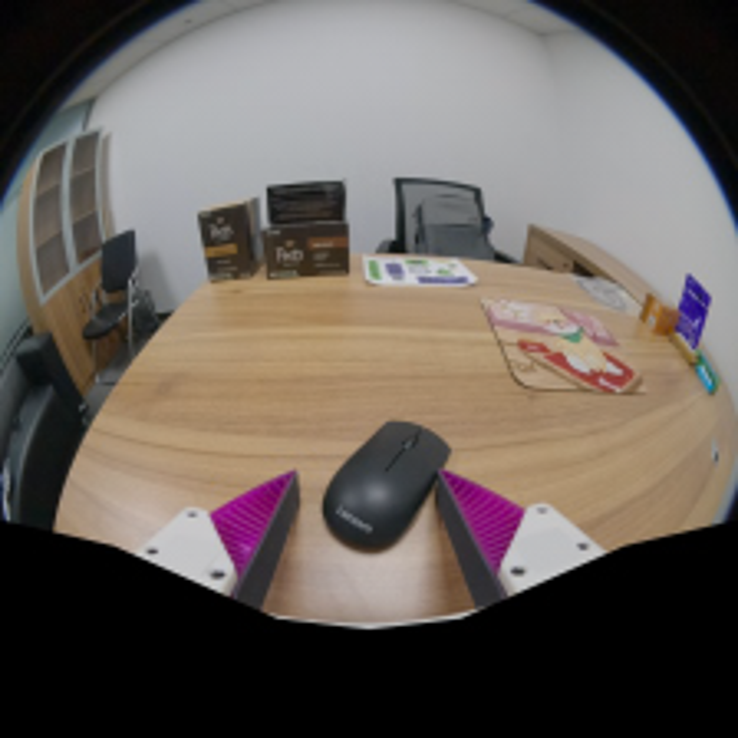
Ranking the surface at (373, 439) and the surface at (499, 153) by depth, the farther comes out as the surface at (499, 153).
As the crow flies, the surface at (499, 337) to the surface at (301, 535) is 31.3 cm.
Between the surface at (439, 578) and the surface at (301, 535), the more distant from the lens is the surface at (301, 535).
